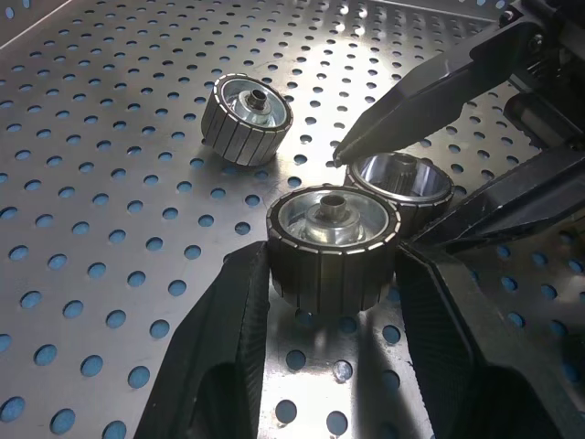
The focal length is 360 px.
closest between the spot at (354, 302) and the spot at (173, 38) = the spot at (354, 302)
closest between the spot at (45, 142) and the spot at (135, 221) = the spot at (135, 221)
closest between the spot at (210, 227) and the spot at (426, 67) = the spot at (426, 67)
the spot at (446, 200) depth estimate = 12.1 cm
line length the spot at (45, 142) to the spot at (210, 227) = 9.1 cm
